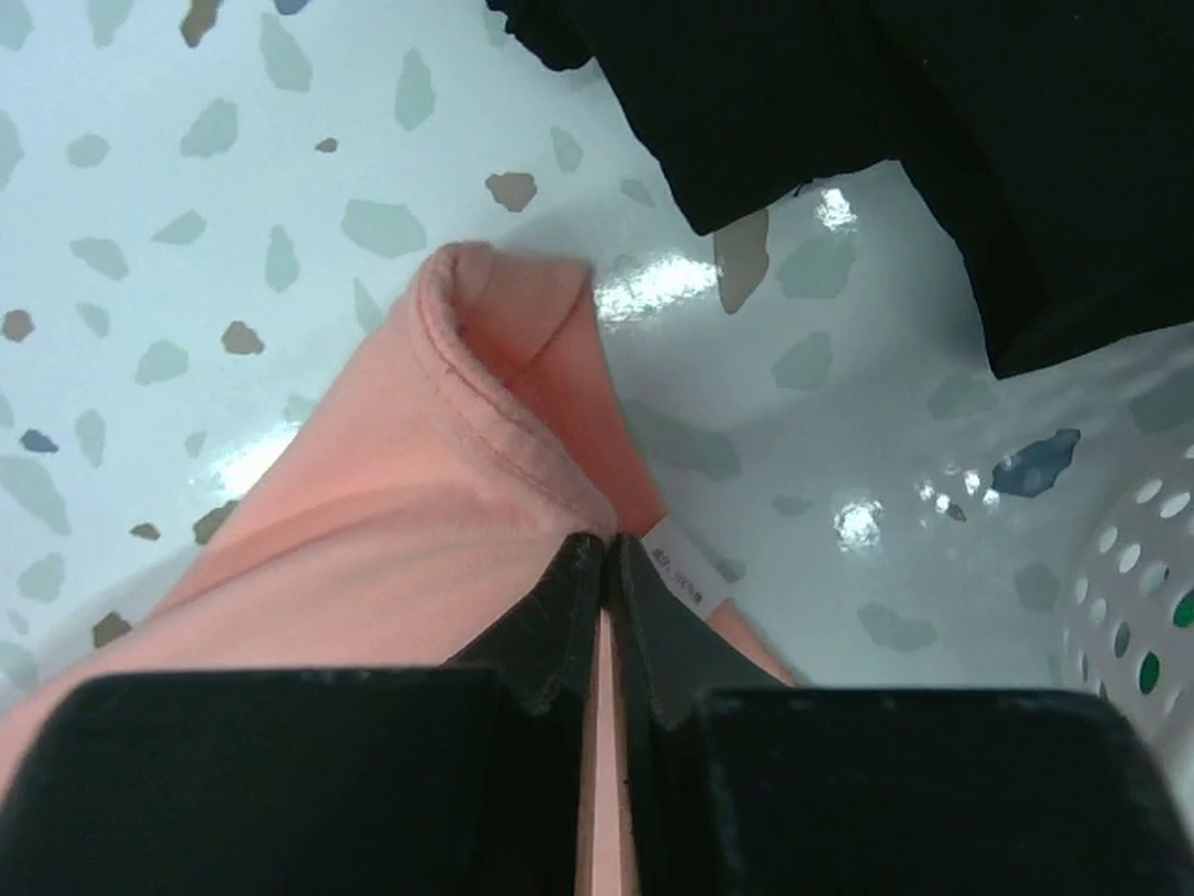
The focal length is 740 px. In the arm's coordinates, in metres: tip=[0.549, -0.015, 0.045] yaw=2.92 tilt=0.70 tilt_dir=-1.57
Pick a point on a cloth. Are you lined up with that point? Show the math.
Cloth: at (1038, 120)
Where the gripper would land, going straight down: (623, 517)
Offset right in the image ~ 0.061 m
Offset up in the image ~ 0.070 m
Image right, in the arm's axes = (cos(yaw), sin(yaw)) = (cos(2.92), sin(2.92)) = (-0.976, 0.220)
Image up, in the arm's axes = (-sin(yaw), cos(yaw)) = (-0.220, -0.976)
Move = offset right * image right + offset up * image up = 0.061 * (-0.976, 0.220) + 0.070 * (-0.220, -0.976) = (-0.075, -0.055) m
New position = tip + move = (0.549, -0.015) + (-0.075, -0.055) = (0.474, -0.070) m
Length of the move = sqrt((-0.075)**2 + (-0.055)**2) = 0.093 m
Lined up (within 0.02 m)? 0.093 >= 0.02, so no
